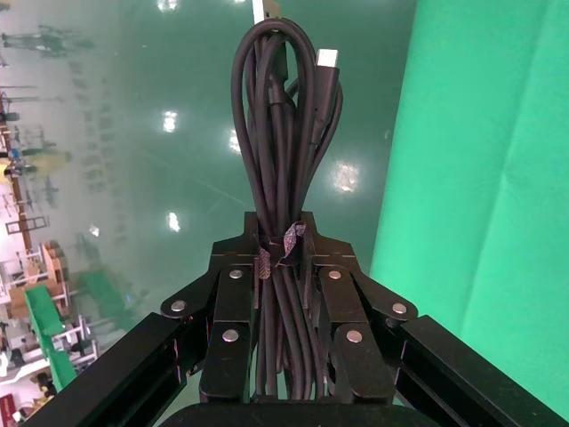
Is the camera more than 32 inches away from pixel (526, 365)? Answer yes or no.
no

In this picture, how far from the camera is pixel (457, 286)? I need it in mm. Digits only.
419

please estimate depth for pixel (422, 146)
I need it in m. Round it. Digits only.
0.41

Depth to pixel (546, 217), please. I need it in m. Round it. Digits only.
0.35

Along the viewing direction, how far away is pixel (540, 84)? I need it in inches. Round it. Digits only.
13

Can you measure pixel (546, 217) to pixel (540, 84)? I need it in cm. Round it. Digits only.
11

